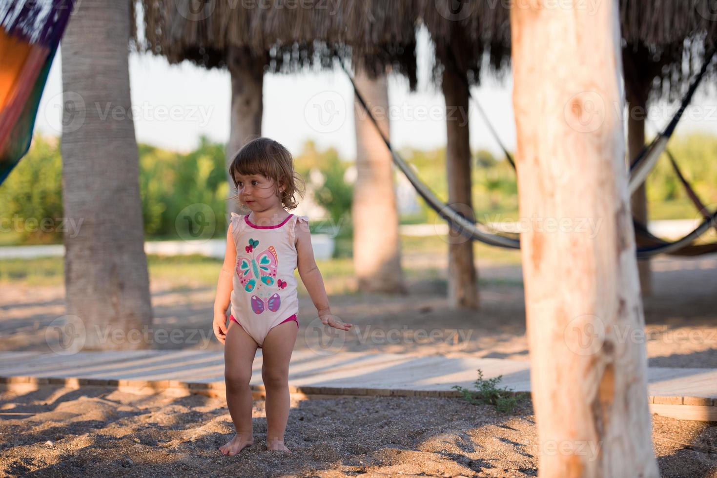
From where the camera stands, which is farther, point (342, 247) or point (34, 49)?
point (342, 247)

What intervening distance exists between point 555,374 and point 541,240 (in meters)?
0.32

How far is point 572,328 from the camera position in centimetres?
159

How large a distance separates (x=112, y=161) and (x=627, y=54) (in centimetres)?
487

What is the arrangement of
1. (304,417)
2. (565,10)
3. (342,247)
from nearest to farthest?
1. (565,10)
2. (304,417)
3. (342,247)

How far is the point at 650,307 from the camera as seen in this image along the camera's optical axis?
665 centimetres

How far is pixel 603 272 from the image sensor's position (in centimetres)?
156

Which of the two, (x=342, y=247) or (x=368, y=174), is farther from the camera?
(x=342, y=247)

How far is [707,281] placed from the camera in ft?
30.3

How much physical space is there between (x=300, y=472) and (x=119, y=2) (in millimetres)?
3386

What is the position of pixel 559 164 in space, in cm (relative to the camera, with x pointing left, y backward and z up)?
(-46, -157, 17)

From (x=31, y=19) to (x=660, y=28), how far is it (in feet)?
13.1

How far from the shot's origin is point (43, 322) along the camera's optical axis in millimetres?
6461

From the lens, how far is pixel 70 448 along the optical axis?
2.38m

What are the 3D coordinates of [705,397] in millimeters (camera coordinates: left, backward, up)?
(-1383, -2725, -631)

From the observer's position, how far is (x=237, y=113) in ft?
17.4

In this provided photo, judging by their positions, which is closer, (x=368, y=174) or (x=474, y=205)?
(x=368, y=174)

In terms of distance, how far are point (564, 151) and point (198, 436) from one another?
5.66 ft

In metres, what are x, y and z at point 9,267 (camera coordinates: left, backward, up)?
(6.20, -12.14, -0.51)

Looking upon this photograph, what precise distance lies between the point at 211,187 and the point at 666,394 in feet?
55.1

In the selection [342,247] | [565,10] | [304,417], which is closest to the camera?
[565,10]

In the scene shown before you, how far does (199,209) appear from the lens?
1775cm

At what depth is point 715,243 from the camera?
579 centimetres
